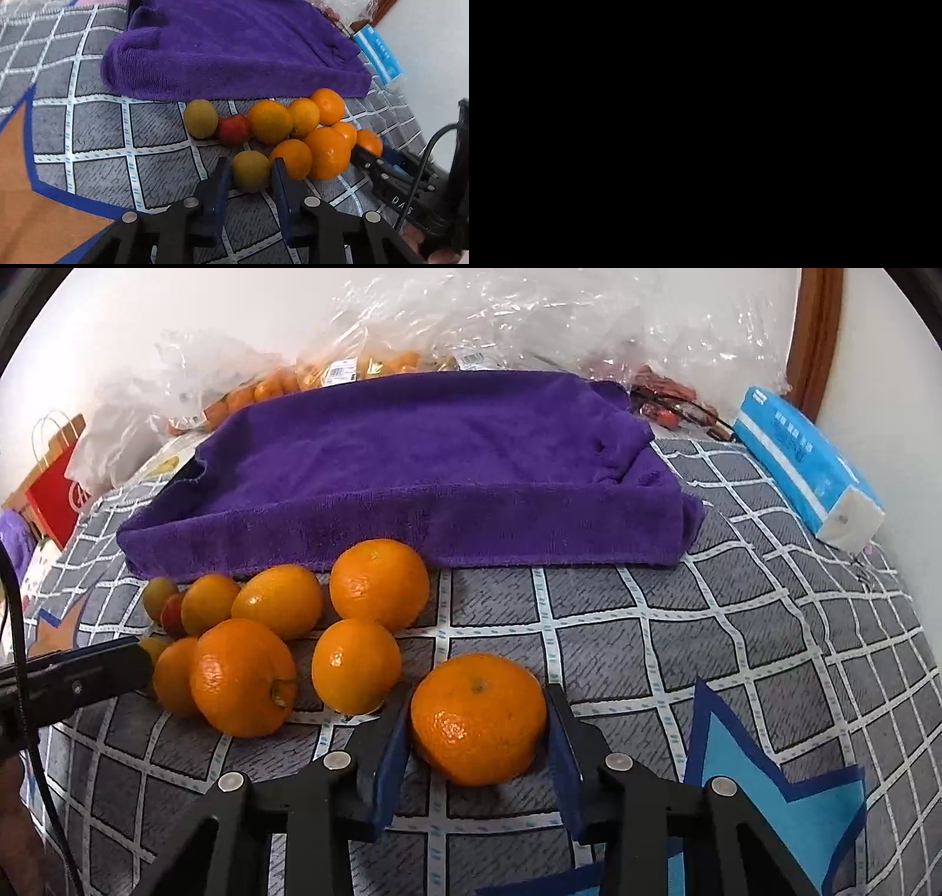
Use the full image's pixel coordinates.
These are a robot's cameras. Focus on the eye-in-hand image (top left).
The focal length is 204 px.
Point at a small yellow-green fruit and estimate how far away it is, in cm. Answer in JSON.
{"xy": [251, 171], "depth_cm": 11.0}
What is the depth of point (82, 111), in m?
0.099
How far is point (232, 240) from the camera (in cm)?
9.9
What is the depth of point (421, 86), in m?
0.479
